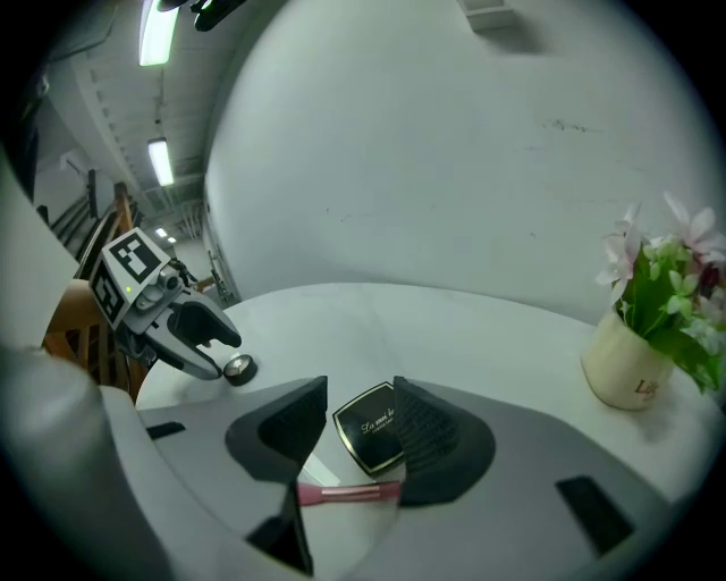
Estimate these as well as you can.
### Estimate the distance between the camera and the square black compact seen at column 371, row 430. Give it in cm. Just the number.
11.4

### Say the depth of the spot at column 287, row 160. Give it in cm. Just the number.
51.4

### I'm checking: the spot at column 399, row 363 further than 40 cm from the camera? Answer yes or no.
no

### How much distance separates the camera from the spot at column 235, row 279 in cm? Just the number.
214.3

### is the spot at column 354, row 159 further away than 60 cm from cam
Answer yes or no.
no

